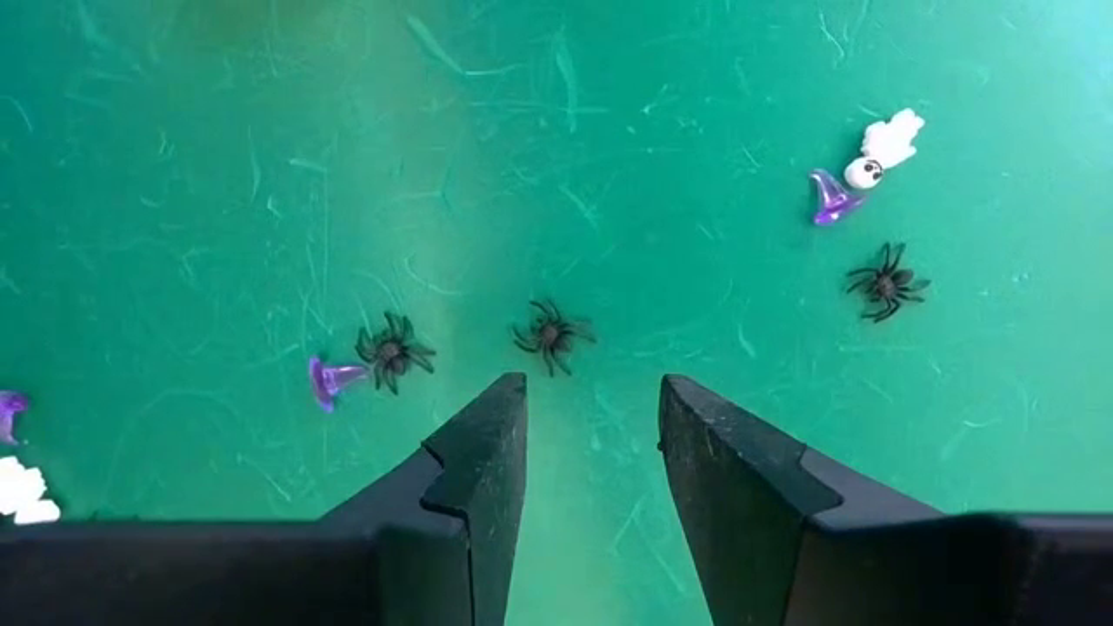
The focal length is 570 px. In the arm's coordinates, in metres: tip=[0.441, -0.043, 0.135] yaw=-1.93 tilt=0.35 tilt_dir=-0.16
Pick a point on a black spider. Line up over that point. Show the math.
Black spider: pixel (548, 334)
Going straight down, the gripper lands at: (600, 351)
Gap right in the image ≈ -0.022 m
Gap up in the image ≈ 0.008 m
Image right, in the arm's axes = (cos(yaw), sin(yaw)) = (cos(-1.93), sin(-1.93)) = (-0.352, -0.936)
Image up, in the arm's axes = (-sin(yaw), cos(yaw)) = (0.936, -0.352)
Move = gap right * image right + gap up * image up = -0.022 * (-0.352, -0.936) + 0.008 * (0.936, -0.352) = (0.015, 0.018) m
Goal = tip + move = (0.441, -0.043) + (0.015, 0.018) = (0.456, -0.025) m
Distance to move = sqrt(0.015^2 + 0.018^2) = 0.023 m
Lined up to begin with (within 0.02 m)? 0.023 >= 0.02, so no
